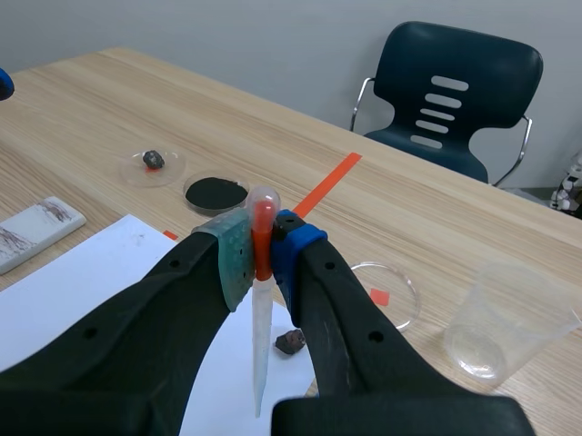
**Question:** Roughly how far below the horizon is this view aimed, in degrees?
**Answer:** 43°

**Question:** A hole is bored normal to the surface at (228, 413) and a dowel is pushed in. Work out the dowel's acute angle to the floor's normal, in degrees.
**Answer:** 1°

